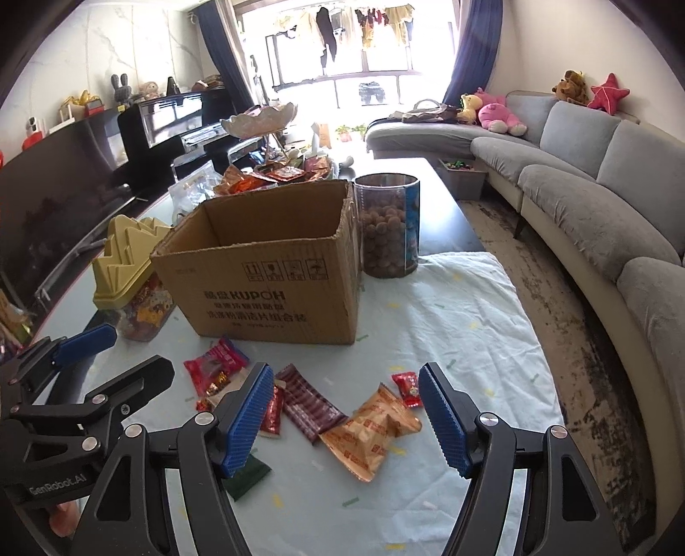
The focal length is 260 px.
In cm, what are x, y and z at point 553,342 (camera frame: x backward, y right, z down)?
(-67.6, 69.8, 16.1)

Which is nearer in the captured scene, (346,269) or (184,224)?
(346,269)

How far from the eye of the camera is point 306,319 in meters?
0.283

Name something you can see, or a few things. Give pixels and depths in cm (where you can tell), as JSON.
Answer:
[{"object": "maroon packet", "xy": [313, 406], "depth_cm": 24.8}, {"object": "orange packet", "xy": [373, 431], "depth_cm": 19.3}, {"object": "open cardboard box", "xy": [265, 290], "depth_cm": 25.7}, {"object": "green packet", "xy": [248, 475], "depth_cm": 19.6}, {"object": "grey sofa", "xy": [600, 193]}, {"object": "yellow lid", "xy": [128, 265], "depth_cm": 30.9}]

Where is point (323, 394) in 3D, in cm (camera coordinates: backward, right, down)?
(-26.7, -2.5, 10.6)

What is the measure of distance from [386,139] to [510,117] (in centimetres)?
111.6

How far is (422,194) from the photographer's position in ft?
2.084

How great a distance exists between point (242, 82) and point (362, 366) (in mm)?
2811

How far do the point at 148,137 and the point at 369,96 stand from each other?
331.8 cm

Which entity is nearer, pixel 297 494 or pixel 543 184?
pixel 297 494

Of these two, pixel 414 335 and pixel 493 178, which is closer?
pixel 414 335

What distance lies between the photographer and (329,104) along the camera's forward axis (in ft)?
10.841

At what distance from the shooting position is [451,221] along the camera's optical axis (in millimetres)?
521

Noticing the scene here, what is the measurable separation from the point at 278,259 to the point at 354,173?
0.708 meters

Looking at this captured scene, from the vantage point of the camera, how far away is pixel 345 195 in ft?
1.060

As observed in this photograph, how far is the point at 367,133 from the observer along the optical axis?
1.663 metres

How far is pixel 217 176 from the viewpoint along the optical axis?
0.603 meters

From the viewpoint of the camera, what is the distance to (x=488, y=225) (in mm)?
1251
